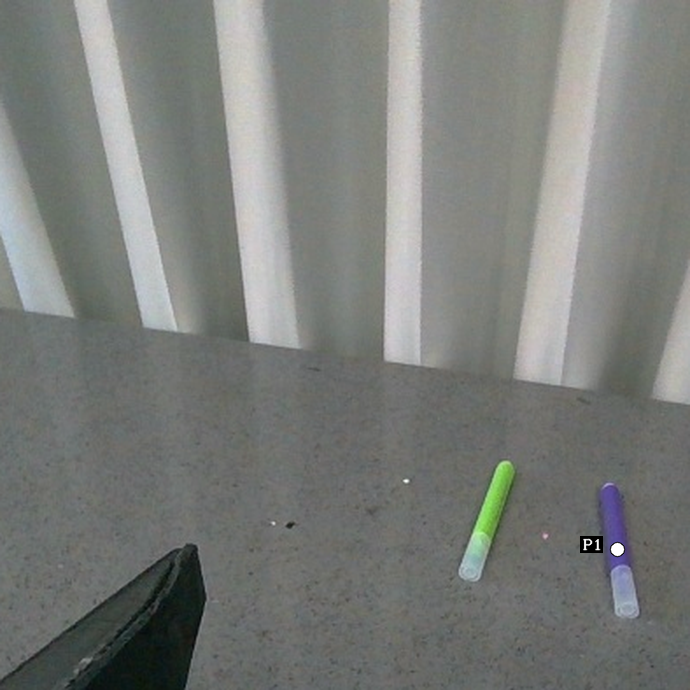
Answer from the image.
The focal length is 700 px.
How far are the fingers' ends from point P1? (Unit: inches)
About 16.8 in
